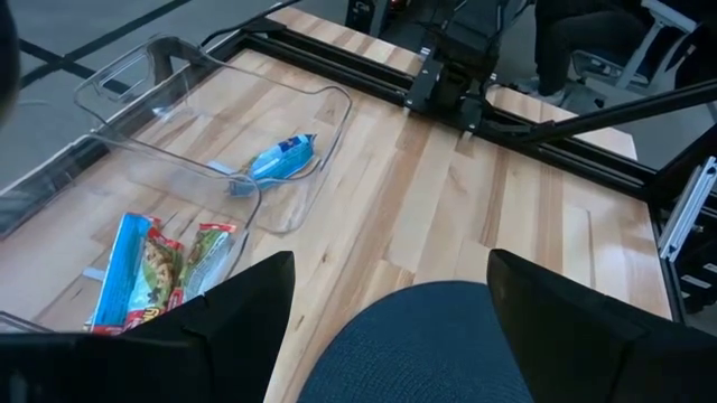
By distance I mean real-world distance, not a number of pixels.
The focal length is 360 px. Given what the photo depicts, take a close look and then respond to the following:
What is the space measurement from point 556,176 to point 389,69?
0.336m

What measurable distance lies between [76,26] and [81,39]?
146mm

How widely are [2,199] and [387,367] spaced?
1.383 ft

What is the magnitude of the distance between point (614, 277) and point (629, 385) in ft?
1.670

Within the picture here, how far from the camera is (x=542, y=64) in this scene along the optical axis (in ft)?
6.881

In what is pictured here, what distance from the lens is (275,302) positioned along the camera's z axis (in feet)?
0.289

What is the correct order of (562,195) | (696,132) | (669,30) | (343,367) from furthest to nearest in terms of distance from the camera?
(696,132) > (669,30) > (562,195) > (343,367)

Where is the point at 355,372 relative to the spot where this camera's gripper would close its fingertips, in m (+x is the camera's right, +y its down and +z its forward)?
(-0.015, 0.138, 0.230)

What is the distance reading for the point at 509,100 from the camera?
2.260ft

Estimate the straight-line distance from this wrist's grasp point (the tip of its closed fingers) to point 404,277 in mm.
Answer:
315

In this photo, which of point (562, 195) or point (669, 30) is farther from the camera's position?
point (669, 30)

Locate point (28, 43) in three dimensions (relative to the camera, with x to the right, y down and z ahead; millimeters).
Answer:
(-1777, -864, 1922)

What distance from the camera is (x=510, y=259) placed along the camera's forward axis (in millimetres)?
96

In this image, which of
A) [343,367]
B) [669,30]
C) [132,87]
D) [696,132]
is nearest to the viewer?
[343,367]

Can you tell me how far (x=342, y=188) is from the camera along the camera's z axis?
48.0 cm

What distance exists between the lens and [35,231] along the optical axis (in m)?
0.367

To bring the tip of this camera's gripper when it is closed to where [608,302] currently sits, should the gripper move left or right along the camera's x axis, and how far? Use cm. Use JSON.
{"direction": "right", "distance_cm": 3.9}

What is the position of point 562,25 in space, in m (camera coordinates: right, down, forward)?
(1.073, -0.955, 1.907)

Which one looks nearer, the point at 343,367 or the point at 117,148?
the point at 343,367

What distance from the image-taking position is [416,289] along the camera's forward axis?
15.96 inches

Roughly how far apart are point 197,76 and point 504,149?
504 millimetres

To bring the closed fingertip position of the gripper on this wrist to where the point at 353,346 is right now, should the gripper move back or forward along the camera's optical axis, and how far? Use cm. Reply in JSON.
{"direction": "forward", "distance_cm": 24.4}

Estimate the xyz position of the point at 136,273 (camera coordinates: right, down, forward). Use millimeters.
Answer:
(-209, 64, 333)

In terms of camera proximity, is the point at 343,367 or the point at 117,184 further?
the point at 117,184

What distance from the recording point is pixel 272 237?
41.6cm

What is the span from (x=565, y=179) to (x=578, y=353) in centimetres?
58.7

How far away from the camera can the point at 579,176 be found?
1.930 feet
